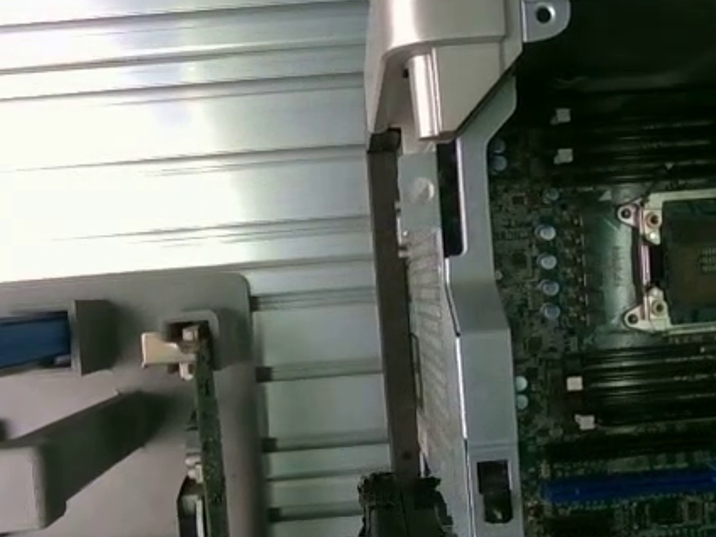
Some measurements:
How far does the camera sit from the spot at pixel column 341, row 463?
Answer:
Depth: 14.5 inches.
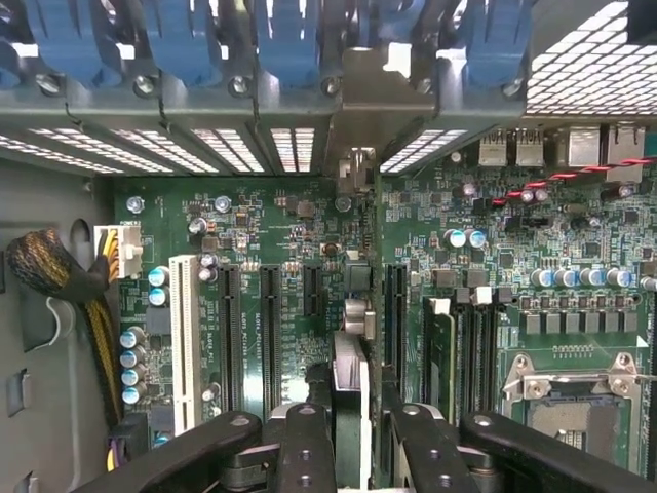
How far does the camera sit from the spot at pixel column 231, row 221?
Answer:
Depth: 7.8 inches.
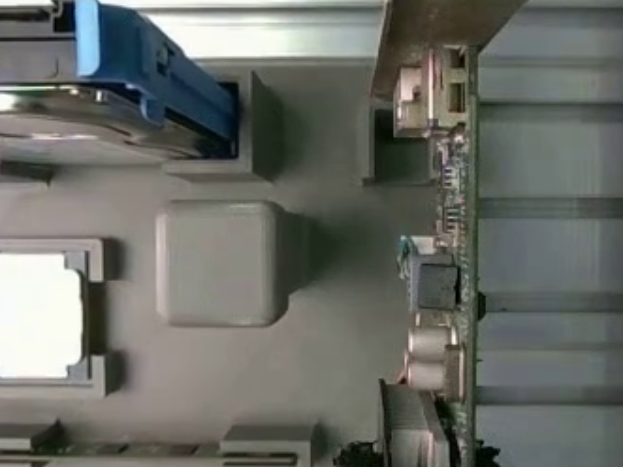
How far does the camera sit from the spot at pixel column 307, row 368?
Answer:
Depth: 12.3 inches.
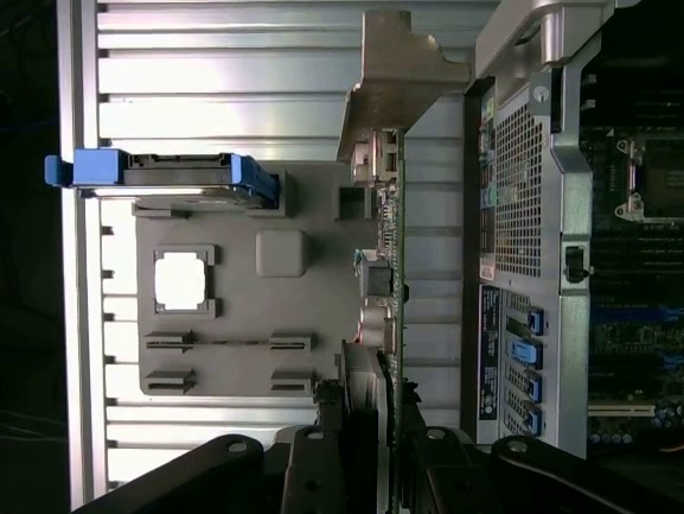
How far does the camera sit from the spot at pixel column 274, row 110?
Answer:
Depth: 16.6 inches.
